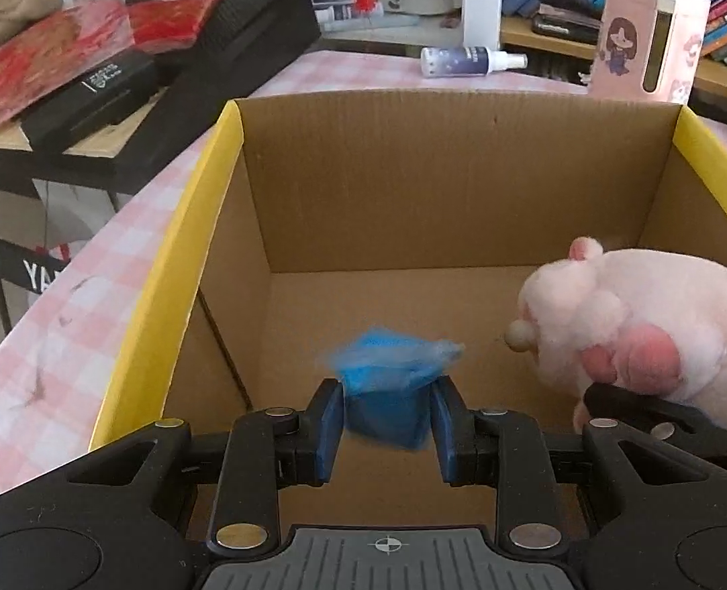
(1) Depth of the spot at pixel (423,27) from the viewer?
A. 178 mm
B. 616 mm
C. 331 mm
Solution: B
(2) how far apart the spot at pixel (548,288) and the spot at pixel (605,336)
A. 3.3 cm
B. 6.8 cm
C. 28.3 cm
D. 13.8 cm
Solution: A
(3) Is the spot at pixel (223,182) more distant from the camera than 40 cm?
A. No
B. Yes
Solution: A
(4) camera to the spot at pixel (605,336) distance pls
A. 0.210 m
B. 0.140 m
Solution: B
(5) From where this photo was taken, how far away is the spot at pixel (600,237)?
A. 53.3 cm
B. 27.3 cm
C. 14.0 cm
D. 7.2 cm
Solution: B
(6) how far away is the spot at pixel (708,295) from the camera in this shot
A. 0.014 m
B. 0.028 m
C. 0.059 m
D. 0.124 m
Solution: D
